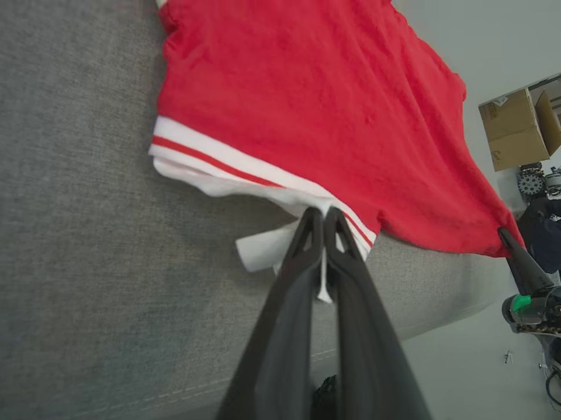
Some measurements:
lens-to-pixel (108,91) distance ... 12 centimetres
farther target (pixel (74,228), pixel (498,30)) ... pixel (498,30)
more remote of pixel (269,146) and pixel (376,132) ... pixel (376,132)
pixel (376,132) / pixel (269,146) distance ... 11 centimetres
pixel (179,382) camera distance ... 14 centimetres
pixel (454,143) range from camera ... 28 centimetres
Euclidean distance pixel (108,91) to pixel (454,143) ... 30 centimetres
distance between pixel (179,382) and pixel (498,30) ... 103 centimetres
